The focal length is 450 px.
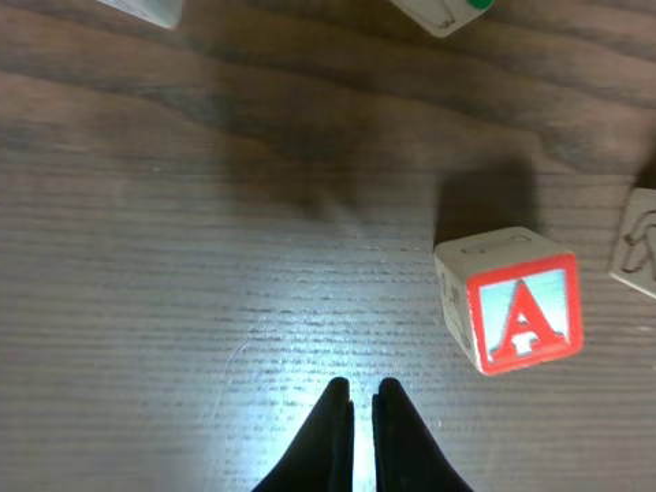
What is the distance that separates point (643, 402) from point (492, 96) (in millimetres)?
126

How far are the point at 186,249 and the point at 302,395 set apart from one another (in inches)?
2.36

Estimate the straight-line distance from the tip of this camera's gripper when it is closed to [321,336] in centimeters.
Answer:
4.8

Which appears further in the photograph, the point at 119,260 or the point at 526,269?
the point at 119,260

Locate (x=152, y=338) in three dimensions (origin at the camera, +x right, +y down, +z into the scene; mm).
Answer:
(-53, 28, 139)

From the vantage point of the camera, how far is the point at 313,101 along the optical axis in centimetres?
12.4

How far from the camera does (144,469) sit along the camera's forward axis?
0.151 meters

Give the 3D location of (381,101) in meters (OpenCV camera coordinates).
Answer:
(0.015, -0.041, 0.124)

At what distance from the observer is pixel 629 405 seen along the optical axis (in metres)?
0.155

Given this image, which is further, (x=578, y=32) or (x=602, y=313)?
(x=602, y=313)

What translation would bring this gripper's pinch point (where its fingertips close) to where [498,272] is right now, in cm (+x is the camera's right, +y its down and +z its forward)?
(3.6, -2.7, 1.3)

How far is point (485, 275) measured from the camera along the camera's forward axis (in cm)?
10.8

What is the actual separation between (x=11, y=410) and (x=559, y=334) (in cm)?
16.4

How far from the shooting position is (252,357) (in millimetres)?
143

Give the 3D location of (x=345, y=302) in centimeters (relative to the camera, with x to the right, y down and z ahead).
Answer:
(0.6, 1.8, 13.9)

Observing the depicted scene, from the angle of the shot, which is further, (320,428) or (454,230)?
(454,230)

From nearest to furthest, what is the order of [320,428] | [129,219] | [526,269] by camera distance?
[320,428] < [526,269] < [129,219]

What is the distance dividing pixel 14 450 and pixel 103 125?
0.107 m

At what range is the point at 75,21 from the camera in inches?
4.59

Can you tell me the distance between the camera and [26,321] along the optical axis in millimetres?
136

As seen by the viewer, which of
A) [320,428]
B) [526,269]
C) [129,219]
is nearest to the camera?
[320,428]

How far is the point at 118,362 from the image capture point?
0.462ft

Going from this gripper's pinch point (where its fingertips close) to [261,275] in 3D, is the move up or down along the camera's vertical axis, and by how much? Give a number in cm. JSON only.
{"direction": "up", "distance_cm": 2.5}

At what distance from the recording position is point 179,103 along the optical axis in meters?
0.123

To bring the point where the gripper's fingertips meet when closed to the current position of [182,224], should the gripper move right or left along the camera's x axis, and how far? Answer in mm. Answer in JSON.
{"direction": "left", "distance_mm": 48}

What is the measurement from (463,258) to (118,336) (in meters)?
0.105

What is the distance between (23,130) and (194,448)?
0.108m
